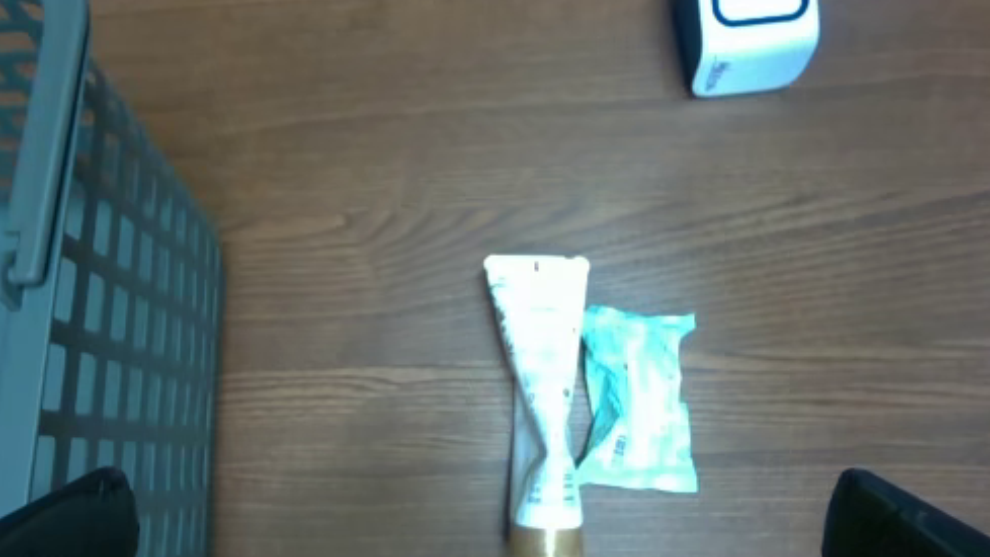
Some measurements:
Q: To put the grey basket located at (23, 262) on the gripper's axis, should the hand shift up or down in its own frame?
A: down
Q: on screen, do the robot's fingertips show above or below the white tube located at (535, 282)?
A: Below
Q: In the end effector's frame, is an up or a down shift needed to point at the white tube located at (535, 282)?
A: down
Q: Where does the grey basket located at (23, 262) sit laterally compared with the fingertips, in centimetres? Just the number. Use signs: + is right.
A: -15.5
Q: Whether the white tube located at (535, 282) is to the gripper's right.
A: Yes
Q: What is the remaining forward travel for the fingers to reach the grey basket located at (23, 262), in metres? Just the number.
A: 0.135
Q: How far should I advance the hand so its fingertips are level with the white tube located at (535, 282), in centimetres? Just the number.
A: 35.0
